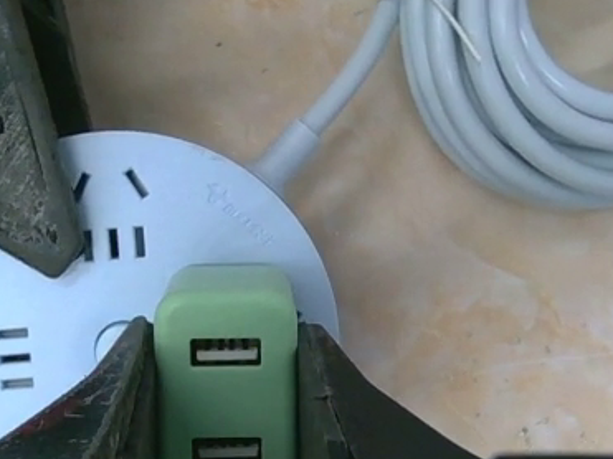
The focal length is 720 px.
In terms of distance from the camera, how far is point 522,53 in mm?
181

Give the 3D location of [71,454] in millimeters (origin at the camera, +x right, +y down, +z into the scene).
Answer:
(-26, 25, 77)

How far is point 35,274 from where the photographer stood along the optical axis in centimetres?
16.6

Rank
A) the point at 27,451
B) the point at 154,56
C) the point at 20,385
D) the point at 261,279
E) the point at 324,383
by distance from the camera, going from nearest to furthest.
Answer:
the point at 27,451, the point at 324,383, the point at 261,279, the point at 20,385, the point at 154,56

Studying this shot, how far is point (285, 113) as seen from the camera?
22.7cm

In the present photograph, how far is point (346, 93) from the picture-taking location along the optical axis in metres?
0.211

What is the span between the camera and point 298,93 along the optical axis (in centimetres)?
22.7

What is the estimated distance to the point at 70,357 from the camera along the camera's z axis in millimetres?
167

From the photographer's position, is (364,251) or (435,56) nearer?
(435,56)

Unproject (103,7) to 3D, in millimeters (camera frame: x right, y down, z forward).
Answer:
(-66, -71, 226)

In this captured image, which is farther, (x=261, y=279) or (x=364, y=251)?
(x=364, y=251)

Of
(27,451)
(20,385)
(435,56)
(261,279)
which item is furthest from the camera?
(435,56)

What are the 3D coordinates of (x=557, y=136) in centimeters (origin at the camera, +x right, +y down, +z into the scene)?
(6.5, -2.4, 19.0)

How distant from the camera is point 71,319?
0.549ft

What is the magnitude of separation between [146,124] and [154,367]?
0.122m

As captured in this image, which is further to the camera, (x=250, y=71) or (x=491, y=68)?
(x=250, y=71)

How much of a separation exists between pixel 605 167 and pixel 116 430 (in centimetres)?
15.5

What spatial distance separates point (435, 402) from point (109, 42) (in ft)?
0.506

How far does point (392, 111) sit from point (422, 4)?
0.043 meters

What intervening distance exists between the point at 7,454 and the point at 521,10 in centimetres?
15.9

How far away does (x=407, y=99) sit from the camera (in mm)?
228

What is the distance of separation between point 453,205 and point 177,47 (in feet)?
0.331

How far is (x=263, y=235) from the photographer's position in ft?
0.560
